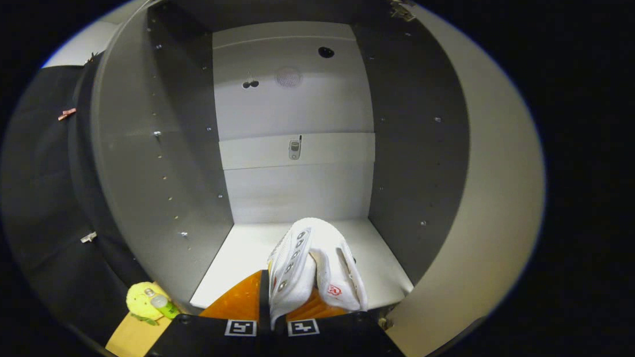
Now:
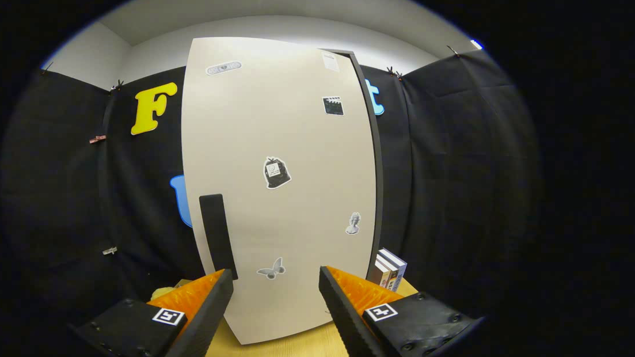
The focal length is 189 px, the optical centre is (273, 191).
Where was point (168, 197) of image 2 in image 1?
hidden
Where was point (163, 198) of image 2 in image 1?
hidden
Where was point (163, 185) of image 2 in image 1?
hidden
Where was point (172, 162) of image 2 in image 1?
hidden
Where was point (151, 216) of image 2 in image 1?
hidden
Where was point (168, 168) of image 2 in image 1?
hidden
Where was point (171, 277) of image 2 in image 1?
hidden
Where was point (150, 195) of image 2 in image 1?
hidden
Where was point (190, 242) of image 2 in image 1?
hidden
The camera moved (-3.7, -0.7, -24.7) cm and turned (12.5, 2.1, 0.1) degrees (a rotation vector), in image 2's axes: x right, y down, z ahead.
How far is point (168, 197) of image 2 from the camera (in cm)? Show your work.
In image 1: hidden, so can't triangulate
Estimated depth ≈ 77.7 cm
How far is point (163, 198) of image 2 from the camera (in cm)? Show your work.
In image 1: hidden, so can't triangulate
Estimated depth ≈ 77.4 cm
